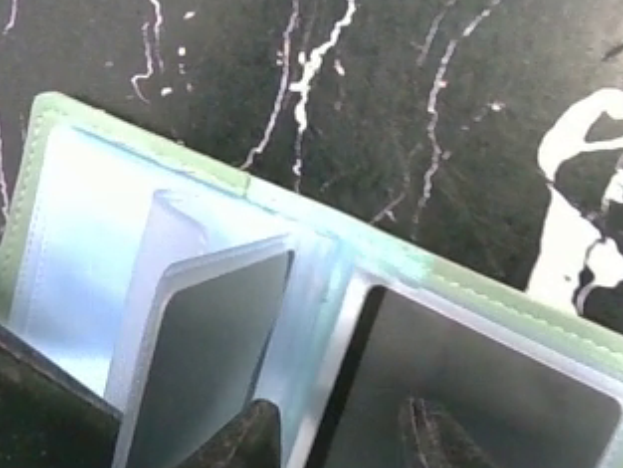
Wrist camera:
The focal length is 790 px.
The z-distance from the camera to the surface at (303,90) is 17 centimetres.
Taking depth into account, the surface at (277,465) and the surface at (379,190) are 6 centimetres apart.
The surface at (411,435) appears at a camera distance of 13 centimetres.
